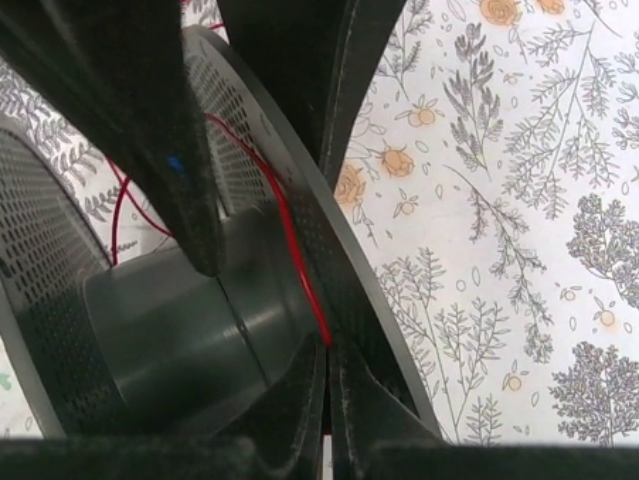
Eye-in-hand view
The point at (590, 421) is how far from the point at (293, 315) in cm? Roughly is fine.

It comes to 22cm.

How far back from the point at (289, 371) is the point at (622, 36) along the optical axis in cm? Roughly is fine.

Roughly 28cm.

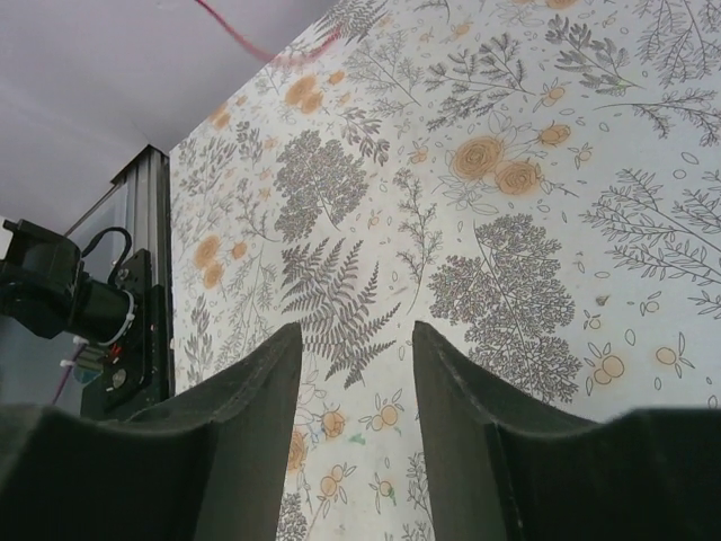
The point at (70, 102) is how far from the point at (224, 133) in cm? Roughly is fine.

It comes to 24cm.

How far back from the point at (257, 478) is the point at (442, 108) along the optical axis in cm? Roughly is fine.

Roughly 29cm.

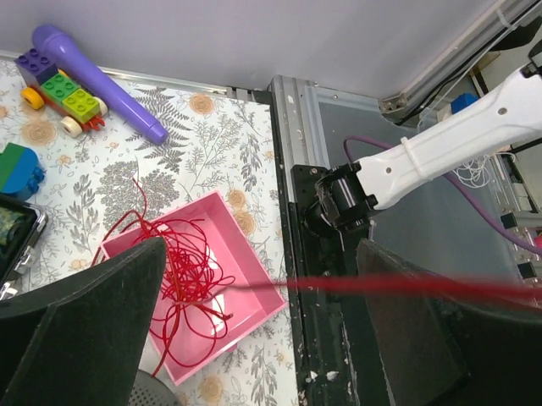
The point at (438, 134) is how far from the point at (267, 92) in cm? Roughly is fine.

It comes to 36cm.

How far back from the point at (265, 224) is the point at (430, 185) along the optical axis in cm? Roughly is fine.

Roughly 16cm.

